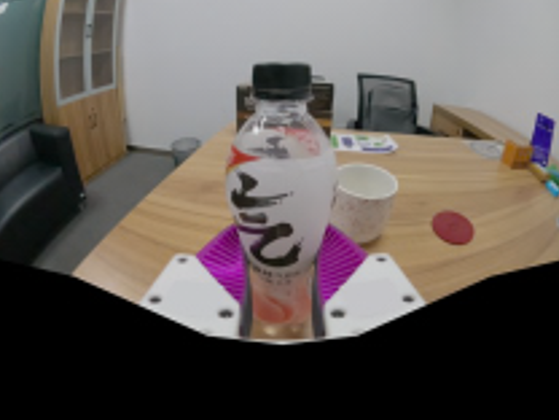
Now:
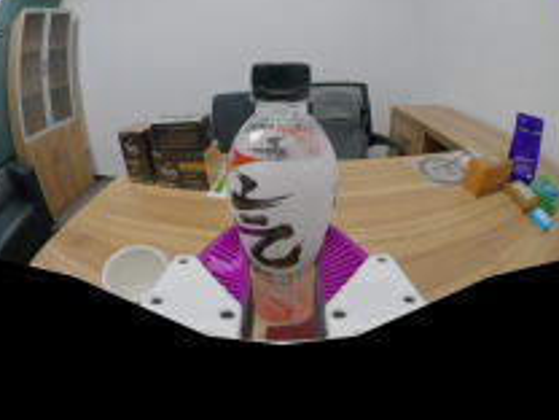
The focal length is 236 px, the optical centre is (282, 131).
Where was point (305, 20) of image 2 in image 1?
[361, 17]
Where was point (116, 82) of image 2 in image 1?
[166, 54]
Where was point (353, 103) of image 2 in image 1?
[405, 96]
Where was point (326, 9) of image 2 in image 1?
[380, 9]
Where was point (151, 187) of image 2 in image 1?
hidden
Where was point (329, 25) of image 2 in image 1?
[381, 24]
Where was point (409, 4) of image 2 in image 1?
[450, 14]
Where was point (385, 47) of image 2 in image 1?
[428, 50]
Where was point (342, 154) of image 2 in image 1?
hidden
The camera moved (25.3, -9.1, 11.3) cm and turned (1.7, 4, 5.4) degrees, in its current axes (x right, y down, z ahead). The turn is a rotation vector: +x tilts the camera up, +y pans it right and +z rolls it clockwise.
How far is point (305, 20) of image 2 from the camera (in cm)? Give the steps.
Match in image 1: (361, 17)
Lens distortion: too large to triangulate
Depth ≈ 155.4 cm
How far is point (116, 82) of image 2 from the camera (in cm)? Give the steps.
Match in image 1: (166, 54)
Lens distortion: too large to triangulate
Depth ≈ 166.1 cm
